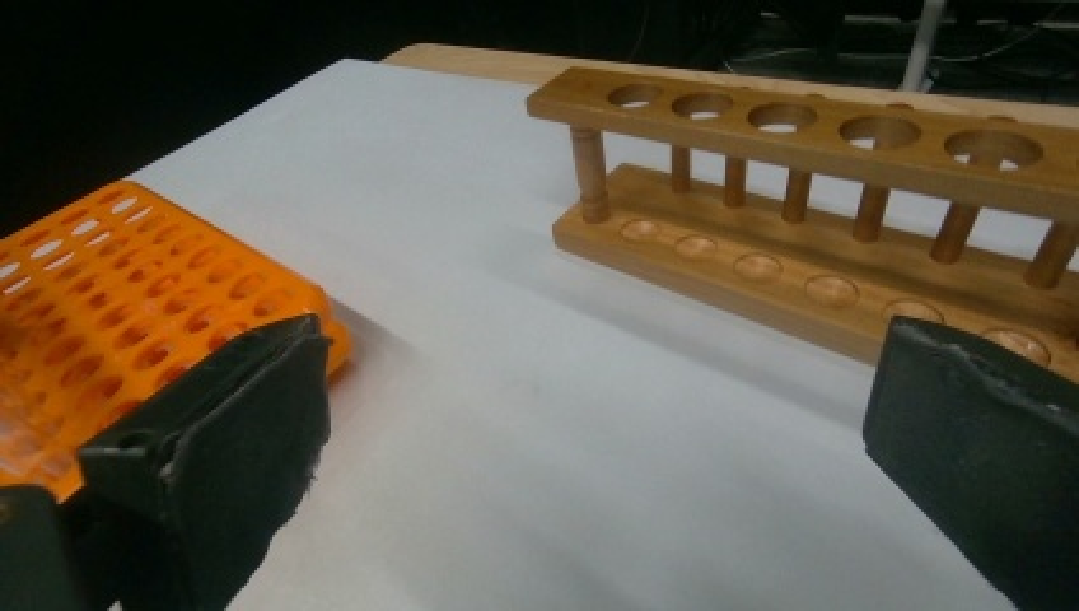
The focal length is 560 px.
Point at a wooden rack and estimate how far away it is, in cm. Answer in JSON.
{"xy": [818, 273], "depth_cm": 23.0}
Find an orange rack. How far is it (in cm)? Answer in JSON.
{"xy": [133, 286], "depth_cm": 26.3}
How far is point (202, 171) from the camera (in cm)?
46.6
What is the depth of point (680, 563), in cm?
17.4
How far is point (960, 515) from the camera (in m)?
0.07
